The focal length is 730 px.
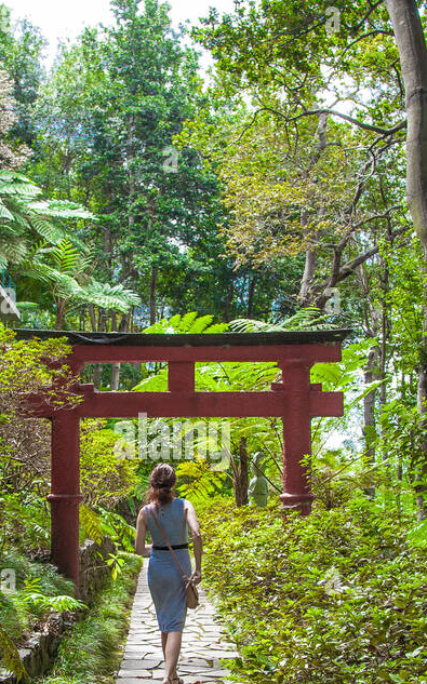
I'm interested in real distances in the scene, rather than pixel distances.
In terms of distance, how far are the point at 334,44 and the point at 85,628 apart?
6.65 metres

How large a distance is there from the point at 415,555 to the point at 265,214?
49.3 ft

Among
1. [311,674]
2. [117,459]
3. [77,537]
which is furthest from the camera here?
[117,459]

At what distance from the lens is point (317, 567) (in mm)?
5354

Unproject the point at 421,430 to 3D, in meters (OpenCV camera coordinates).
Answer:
(2.37, 1.04, 8.50)

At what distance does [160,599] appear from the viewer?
5.77 metres

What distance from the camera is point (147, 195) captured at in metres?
27.6

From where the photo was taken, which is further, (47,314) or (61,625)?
(47,314)

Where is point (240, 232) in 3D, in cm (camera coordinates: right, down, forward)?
(63, -252, 1886)

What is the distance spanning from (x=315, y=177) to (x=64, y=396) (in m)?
11.2

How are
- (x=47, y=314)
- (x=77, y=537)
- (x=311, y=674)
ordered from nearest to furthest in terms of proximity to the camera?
(x=311, y=674), (x=77, y=537), (x=47, y=314)

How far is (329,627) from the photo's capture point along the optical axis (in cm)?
371

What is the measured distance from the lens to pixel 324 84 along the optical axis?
10.6 metres

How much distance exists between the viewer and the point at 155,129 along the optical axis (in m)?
27.9

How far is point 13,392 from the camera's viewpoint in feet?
20.3

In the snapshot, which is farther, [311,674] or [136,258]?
[136,258]

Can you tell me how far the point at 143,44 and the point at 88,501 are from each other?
21.4m

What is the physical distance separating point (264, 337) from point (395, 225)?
38.2 feet

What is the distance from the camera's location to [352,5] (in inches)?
327

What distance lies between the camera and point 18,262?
20.6 metres

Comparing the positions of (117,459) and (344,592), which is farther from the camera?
(117,459)

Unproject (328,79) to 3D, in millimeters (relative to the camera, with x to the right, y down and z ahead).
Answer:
(1539, -3473, 11124)

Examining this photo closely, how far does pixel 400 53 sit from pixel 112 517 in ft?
27.0
